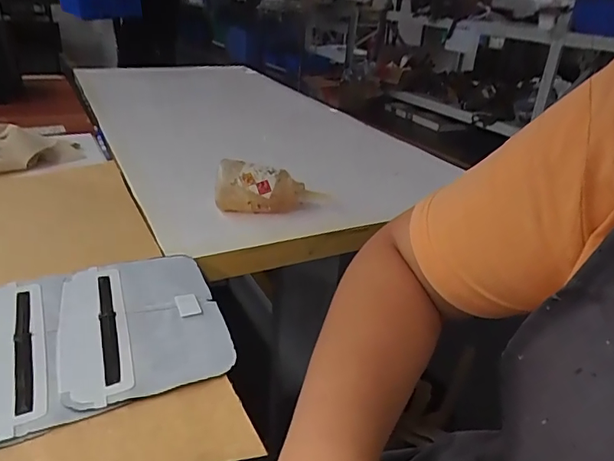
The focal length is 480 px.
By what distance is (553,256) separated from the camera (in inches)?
9.49

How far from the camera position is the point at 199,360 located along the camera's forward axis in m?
0.382

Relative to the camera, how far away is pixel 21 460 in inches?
12.07

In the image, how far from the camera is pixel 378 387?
27.9cm

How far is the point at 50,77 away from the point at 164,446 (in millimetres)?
1191

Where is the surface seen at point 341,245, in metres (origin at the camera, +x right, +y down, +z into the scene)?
(0.044, 0.019, 0.610)

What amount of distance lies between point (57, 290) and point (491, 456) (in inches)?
15.87

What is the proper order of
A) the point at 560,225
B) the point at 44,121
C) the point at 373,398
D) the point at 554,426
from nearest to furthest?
the point at 554,426
the point at 560,225
the point at 373,398
the point at 44,121

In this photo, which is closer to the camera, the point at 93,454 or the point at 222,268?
the point at 93,454

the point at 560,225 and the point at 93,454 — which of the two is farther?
the point at 93,454

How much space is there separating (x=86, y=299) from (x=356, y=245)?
320 millimetres

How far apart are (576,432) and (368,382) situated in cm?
11.0

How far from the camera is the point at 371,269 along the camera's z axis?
1.102 ft

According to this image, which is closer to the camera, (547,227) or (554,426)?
(554,426)

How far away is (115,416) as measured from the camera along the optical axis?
1.104ft

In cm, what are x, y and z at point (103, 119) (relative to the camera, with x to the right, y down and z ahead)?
(-67.5, -36.7, 160.9)

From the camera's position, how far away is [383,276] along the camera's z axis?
1.053 feet

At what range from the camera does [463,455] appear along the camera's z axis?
42.7 centimetres

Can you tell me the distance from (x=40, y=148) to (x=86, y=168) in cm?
8.0

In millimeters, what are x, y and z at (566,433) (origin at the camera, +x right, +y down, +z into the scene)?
(105, 82, 197)

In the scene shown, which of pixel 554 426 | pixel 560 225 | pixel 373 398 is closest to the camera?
pixel 554 426

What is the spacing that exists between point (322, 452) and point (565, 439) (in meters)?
0.109

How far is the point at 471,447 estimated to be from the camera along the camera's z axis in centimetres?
43.4
